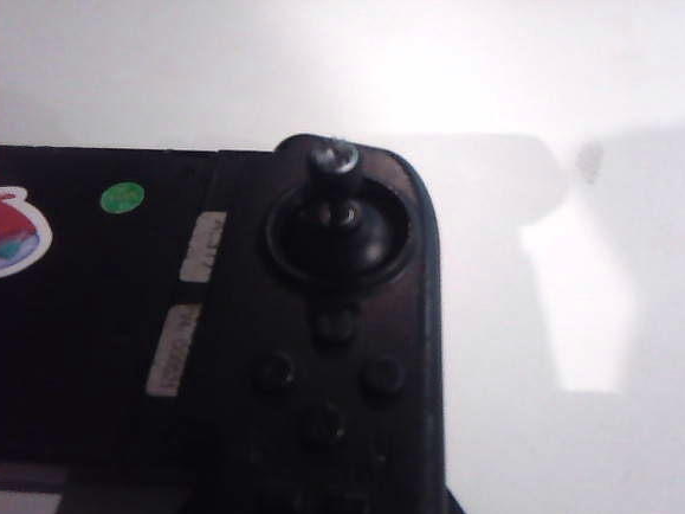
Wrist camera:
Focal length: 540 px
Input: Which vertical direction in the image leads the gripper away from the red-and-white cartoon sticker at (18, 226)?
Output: down
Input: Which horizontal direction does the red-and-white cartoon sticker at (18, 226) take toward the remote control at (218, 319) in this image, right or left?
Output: right
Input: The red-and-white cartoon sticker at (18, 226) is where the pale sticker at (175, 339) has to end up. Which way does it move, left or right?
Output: left
